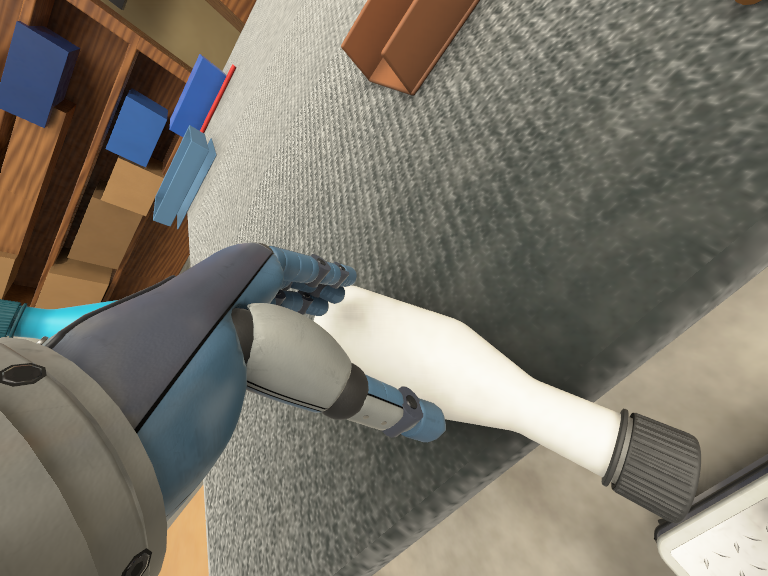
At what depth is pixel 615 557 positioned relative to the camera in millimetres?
676

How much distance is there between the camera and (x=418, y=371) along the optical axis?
161 millimetres

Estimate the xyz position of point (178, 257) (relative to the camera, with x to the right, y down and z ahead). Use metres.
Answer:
(-2.774, -0.412, 3.751)

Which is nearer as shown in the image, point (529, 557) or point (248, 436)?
point (248, 436)

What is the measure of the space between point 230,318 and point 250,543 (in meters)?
0.370

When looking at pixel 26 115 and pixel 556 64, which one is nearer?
pixel 556 64

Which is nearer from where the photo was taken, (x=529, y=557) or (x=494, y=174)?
(x=494, y=174)

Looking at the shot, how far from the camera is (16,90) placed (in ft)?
6.652

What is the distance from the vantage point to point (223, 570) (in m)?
0.318

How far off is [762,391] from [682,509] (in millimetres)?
883

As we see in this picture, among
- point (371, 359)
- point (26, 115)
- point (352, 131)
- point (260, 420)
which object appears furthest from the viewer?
point (26, 115)

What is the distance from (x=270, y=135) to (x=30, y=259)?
4.346m

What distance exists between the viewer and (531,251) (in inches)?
7.66

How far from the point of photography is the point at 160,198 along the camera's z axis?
1.052 meters

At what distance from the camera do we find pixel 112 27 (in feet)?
6.886

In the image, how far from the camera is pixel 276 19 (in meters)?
0.868

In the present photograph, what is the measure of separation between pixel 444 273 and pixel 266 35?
1.128 m

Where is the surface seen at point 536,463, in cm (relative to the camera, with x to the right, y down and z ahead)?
(45.1, 51.9, 82.2)

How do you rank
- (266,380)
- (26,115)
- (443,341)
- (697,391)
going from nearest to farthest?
(266,380) → (443,341) → (697,391) → (26,115)

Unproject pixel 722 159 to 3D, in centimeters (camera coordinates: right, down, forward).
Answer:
(17.7, -6.7, 14.5)

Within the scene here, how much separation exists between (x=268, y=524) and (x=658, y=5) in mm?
541

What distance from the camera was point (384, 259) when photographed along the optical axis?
0.285m

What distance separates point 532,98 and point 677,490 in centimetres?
26.0
